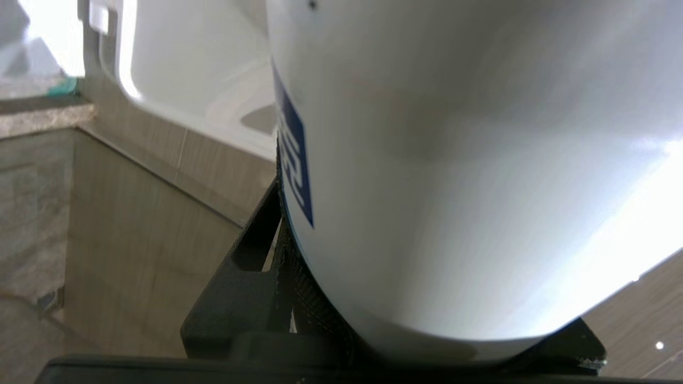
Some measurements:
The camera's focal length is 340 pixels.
[request] camera to the surface at (176, 65) distance pls
Tell me briefly.
[reply] It's 10.3 inches away.
[request] how far is the surface at (144, 321) from the surface at (157, 141) in real life
Tell me briefly.
[reply] Straight line: 21.3 inches.
[request] Which is closest to the camera between the surface at (144, 321) and the surface at (157, 141)? Tell me briefly.
[reply] The surface at (157, 141).
[request] Tell me the distance from the viewpoint to the surface at (30, 105). Tell me briefly.
[reply] I'd estimate 24.8 inches.
[request] Where along the depth axis is the surface at (126, 79), counting from the camera? Tell me briefly.
[reply] Depth: 10.8 inches.
[request] Estimate depth: the surface at (159, 288). Tell me briefly.
[reply] I'd estimate 33.5 inches.
[request] Camera-to-surface at (55, 156) range? Tell me briefly.
[reply] About 27.7 inches.
